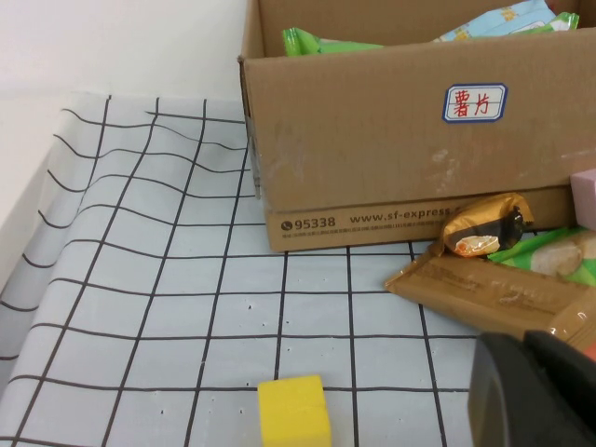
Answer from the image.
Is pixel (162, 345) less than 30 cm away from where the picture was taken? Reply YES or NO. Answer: NO
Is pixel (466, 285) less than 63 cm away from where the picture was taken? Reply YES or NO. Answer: YES
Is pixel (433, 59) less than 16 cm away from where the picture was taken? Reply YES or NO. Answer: NO
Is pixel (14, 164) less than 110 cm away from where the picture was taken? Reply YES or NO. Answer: YES
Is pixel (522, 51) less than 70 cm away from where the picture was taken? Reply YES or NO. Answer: YES
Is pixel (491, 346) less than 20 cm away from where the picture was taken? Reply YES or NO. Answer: YES
